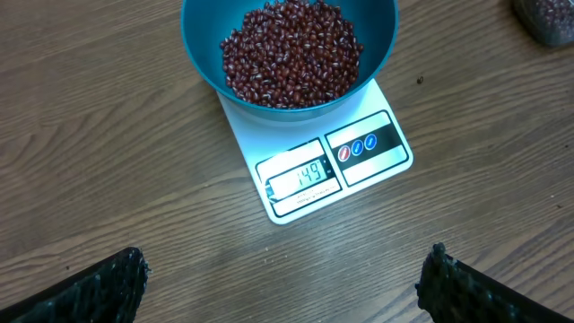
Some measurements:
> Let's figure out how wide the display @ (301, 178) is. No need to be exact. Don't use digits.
twenty-one millimetres
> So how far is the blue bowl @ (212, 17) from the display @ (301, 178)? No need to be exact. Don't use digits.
one hundred sixty-seven millimetres
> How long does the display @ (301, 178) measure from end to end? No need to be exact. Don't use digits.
fifty-one millimetres
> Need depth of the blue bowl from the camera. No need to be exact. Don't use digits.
two hundred fifty-nine millimetres
